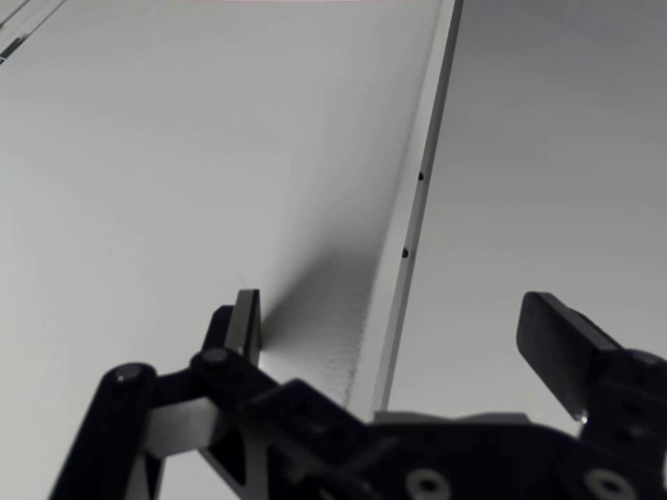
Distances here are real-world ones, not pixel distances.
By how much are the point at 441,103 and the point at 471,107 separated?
56 millimetres

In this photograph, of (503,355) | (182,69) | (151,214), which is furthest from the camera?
(182,69)

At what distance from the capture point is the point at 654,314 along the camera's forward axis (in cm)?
72.6

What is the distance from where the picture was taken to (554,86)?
3.154ft

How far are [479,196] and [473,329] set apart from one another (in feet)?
0.754

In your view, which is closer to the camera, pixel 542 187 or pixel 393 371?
pixel 393 371

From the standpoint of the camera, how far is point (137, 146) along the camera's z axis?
24.07 inches

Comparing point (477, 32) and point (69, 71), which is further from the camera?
point (477, 32)

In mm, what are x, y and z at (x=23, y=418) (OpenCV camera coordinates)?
(-289, 157, 422)

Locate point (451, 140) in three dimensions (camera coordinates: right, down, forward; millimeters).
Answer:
(195, -182, 810)

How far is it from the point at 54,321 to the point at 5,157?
0.238 m

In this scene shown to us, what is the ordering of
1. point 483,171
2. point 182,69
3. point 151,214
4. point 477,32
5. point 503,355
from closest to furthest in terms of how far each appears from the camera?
point 151,214, point 503,355, point 182,69, point 483,171, point 477,32

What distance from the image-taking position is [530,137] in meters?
0.862

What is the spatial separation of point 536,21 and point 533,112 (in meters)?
0.311

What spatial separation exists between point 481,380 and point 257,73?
538mm

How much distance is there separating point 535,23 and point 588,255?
592 mm

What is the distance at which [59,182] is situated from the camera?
556 millimetres

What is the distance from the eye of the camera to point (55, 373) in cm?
44.6

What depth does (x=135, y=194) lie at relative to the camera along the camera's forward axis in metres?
0.574

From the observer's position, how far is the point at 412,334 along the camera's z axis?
60.8 centimetres

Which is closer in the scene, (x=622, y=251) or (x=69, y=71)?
(x=69, y=71)

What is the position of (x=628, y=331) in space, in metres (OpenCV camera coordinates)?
(0.406, 0.113, 0.696)

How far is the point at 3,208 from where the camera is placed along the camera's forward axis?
0.522 m
